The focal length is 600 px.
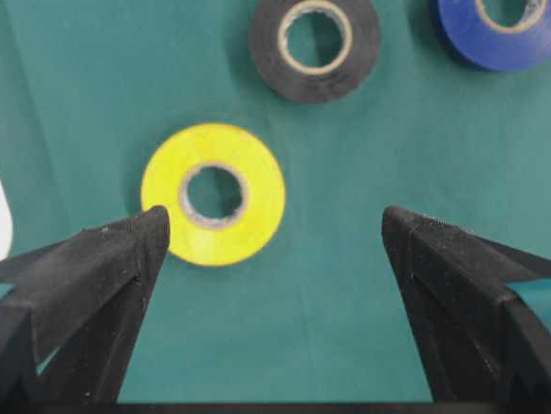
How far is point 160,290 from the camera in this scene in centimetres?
34.1

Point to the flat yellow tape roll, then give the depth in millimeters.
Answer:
(213, 195), 333 millimeters

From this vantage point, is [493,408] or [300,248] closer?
[493,408]

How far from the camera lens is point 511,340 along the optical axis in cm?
9.4

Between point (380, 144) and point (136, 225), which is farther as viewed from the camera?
point (380, 144)

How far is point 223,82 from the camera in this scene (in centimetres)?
32.5

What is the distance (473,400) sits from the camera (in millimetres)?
122

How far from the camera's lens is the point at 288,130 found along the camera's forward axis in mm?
330

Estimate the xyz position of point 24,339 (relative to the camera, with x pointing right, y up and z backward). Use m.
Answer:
(-0.038, -0.020, -0.090)

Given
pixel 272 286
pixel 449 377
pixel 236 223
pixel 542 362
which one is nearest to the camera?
pixel 542 362

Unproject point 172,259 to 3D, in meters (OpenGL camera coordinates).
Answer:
(-0.058, -0.030, -0.339)

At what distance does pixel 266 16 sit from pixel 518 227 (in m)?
0.18

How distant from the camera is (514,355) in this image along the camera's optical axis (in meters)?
0.09

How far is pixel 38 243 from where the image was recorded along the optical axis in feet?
1.10

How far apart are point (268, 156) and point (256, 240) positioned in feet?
0.15

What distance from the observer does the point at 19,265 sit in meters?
0.11

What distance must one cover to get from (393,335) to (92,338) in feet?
0.81

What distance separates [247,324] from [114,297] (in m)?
0.21
